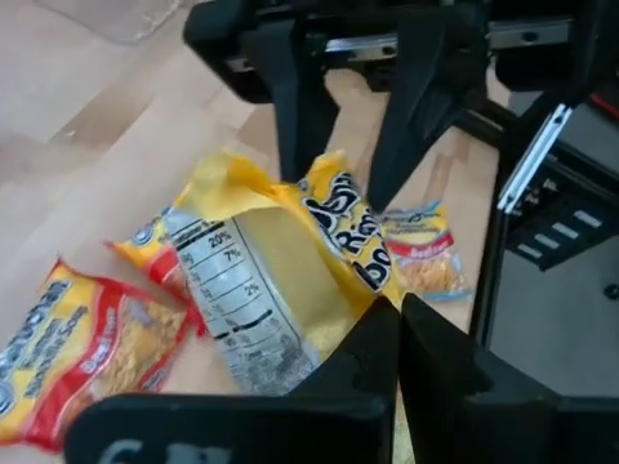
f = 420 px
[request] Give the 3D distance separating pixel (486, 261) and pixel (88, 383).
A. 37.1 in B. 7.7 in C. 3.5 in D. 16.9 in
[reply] D
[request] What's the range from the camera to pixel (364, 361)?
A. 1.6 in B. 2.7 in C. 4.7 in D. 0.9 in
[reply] B
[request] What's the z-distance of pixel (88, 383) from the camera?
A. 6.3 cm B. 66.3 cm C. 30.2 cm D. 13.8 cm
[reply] C
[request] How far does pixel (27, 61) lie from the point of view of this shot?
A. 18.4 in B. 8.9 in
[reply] A
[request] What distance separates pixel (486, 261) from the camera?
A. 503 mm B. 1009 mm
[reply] A
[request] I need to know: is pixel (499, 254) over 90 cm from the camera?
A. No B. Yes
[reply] A
